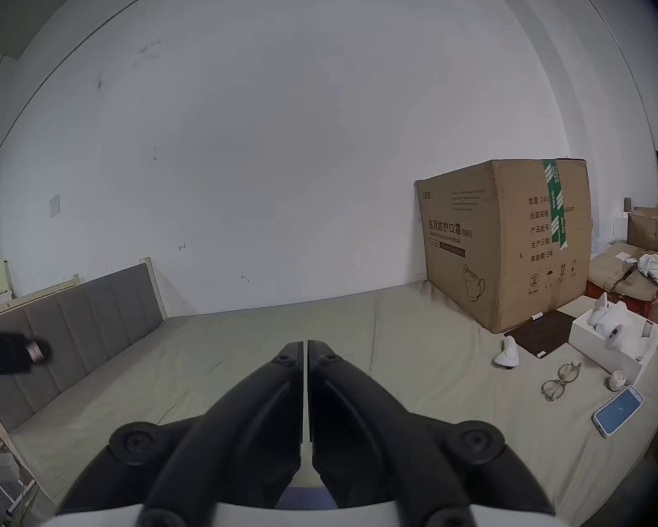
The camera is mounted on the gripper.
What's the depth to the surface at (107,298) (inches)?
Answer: approximately 30.3 in
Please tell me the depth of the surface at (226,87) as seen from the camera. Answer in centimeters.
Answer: approximately 95.5 cm
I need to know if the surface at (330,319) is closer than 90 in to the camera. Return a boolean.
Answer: true
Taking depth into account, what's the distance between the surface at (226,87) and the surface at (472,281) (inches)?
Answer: approximately 56.9 in
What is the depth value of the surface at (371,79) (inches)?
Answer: approximately 38.2 in
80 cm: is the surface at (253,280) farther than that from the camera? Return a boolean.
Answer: true
